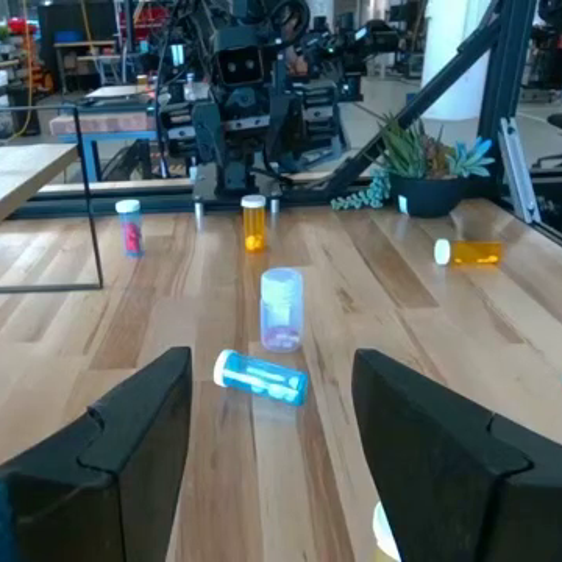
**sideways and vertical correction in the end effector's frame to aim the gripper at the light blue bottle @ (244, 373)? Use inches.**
Go 0.2 in to the left and 4.9 in down.

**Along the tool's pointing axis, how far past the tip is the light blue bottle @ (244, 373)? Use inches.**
8.5 in more.

